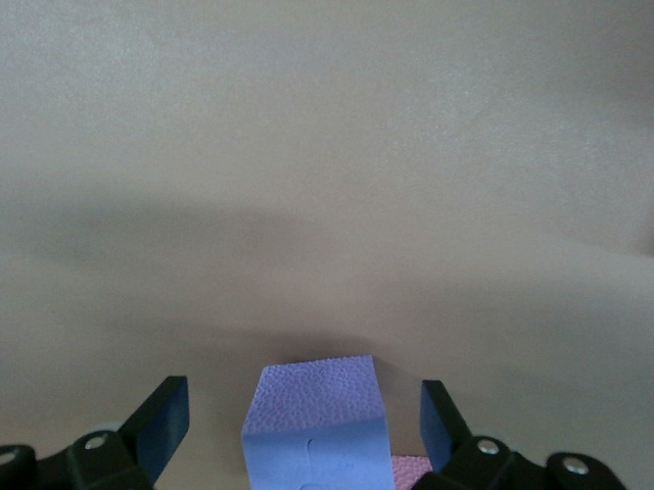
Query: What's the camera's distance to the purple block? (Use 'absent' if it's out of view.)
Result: I'd estimate 15.3 cm.
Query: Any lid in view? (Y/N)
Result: N.
